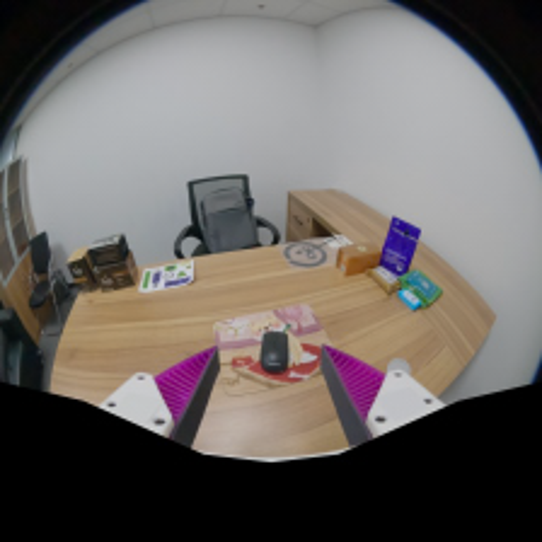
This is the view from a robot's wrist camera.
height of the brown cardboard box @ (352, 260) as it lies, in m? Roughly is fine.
0.08
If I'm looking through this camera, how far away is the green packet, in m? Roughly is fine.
0.58
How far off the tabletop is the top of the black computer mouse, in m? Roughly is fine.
0.03
